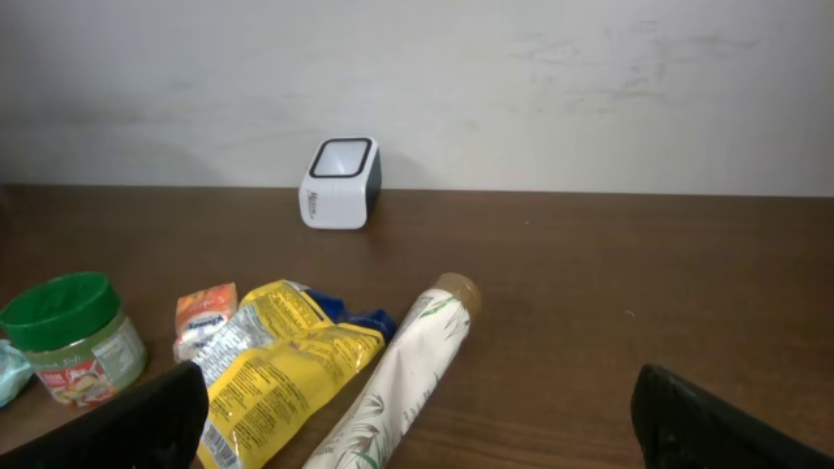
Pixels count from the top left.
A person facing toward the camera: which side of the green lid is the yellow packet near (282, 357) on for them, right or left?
left
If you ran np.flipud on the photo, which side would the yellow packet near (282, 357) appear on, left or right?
left
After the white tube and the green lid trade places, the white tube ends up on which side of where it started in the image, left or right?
left
